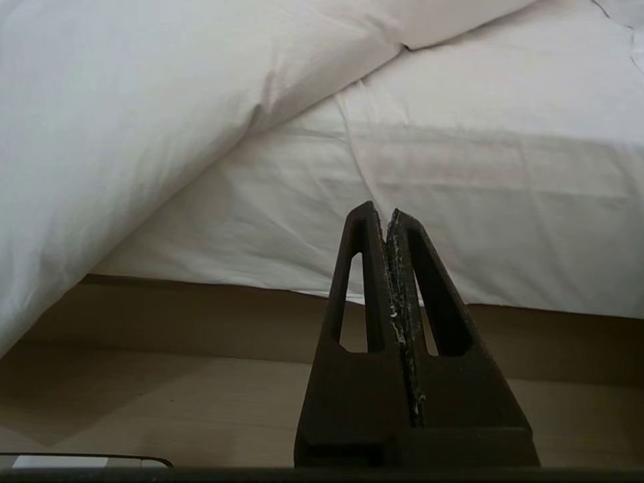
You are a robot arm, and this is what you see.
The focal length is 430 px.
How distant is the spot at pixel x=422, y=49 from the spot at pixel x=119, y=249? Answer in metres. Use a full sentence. The Euclidean distance from the spot at pixel x=119, y=249 to the spot at pixel x=422, y=49 measures 0.432 m.
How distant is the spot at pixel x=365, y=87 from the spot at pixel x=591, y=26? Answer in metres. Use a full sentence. The Euclidean distance from the spot at pixel x=591, y=26 to the spot at pixel x=365, y=87 measures 0.340 m.
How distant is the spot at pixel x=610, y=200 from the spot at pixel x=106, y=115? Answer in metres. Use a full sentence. The Euclidean distance from the spot at pixel x=106, y=115 to the spot at pixel x=610, y=200 measures 0.488 m.
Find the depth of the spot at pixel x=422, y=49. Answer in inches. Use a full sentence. In this image, the depth of the spot at pixel x=422, y=49 is roughly 19.3 in.
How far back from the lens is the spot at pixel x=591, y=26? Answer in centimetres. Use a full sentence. The distance from the camera to the spot at pixel x=591, y=26 is 53.2 cm.
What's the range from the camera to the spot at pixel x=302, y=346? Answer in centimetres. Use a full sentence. The spot at pixel x=302, y=346 appears at a camera distance of 79.3 cm.
